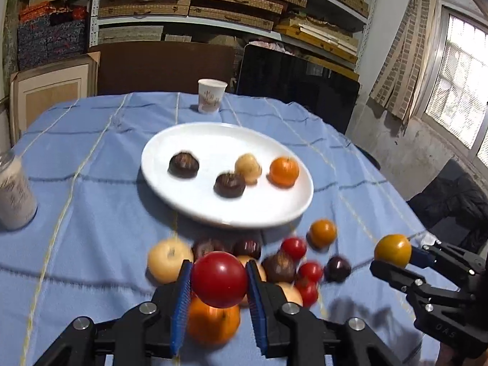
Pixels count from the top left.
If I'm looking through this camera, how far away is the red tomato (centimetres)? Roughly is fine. That's 10 cm.
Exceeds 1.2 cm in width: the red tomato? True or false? true
